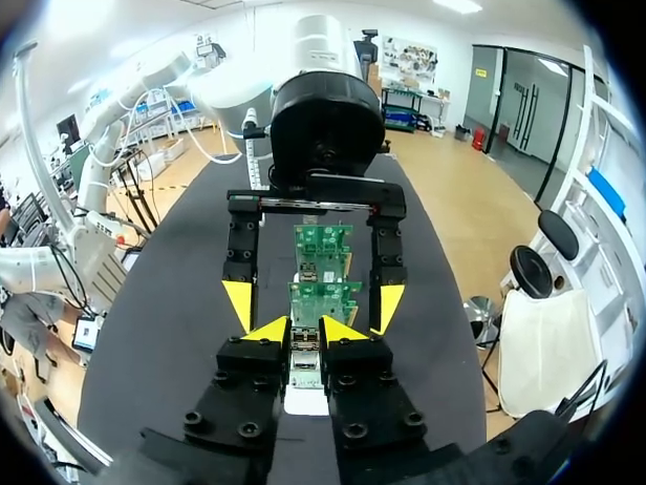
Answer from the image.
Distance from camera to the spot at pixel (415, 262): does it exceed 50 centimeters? no
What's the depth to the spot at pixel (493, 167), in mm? 2636 millimeters
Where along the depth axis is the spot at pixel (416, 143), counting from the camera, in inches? 115.6 inches
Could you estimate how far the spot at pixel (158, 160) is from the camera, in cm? 230.6 centimeters
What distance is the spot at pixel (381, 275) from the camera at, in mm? 149 millimeters
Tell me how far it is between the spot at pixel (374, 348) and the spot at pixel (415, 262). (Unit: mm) 350 millimeters
